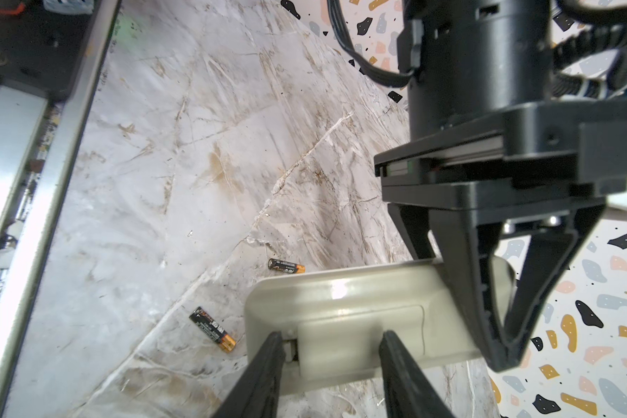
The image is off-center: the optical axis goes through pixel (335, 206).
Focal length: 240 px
Find x, y, z, in inches, such that the remote control is at the fingertip point plus (x, y, z) along the camera axes x forward, y right, z down. -> (0.3, 0.3, -0.7)
